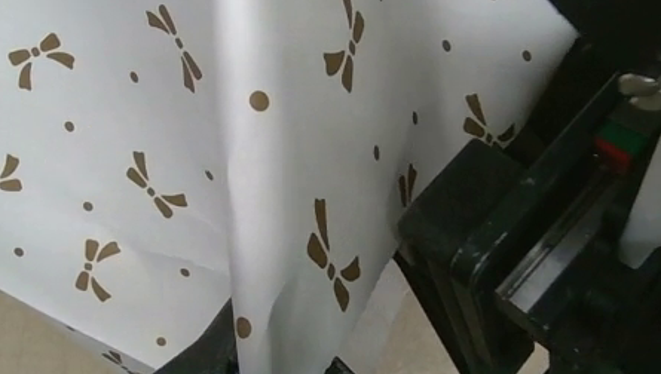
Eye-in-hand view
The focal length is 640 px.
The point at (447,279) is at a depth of 4.6 in.
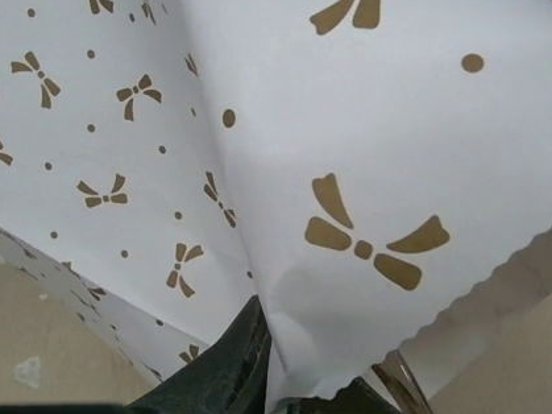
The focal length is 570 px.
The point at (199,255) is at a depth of 7.3 in.
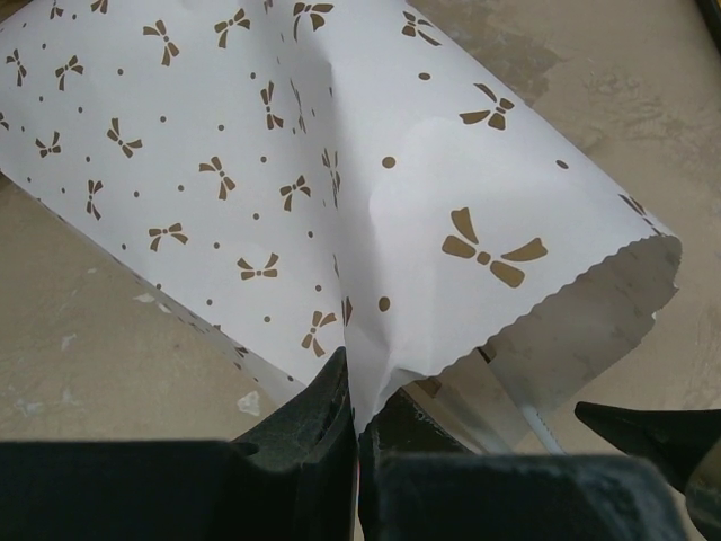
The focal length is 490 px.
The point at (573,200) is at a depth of 4.7 in.
